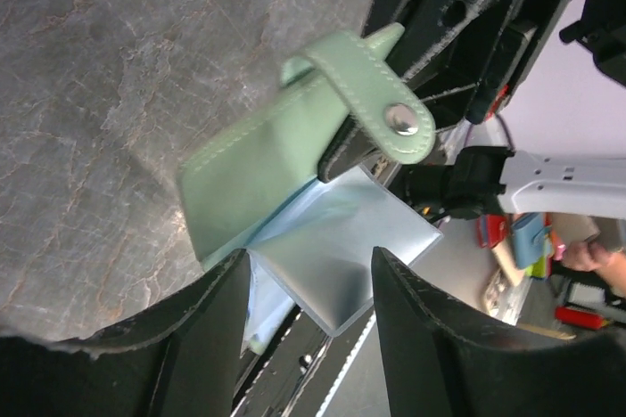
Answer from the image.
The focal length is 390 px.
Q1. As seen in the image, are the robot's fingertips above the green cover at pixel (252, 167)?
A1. No.

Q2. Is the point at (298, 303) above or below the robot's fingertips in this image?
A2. Below.

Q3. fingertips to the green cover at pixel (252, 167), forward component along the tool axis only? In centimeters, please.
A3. 1.1 cm.

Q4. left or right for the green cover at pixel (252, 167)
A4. Left.

